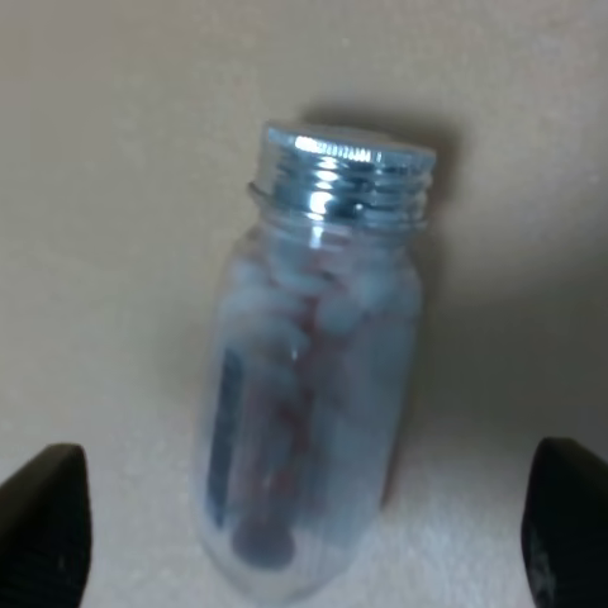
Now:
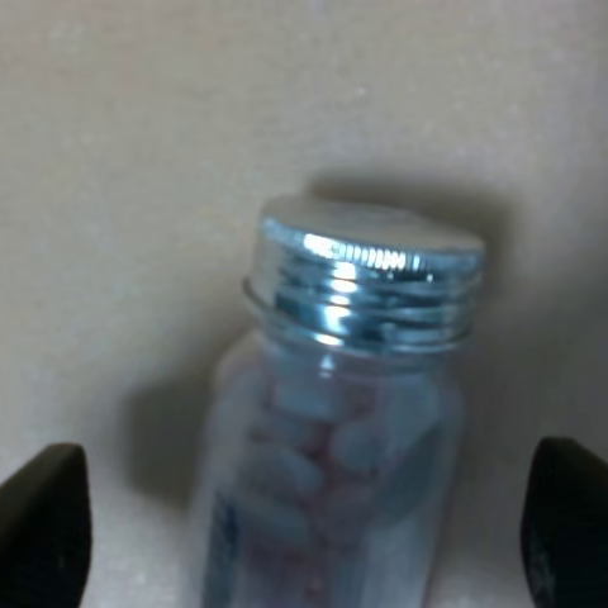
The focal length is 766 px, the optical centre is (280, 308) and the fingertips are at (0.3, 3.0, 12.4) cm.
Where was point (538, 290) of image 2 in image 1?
[485, 199]
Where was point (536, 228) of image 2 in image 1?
[482, 151]
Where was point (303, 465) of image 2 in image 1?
[294, 324]
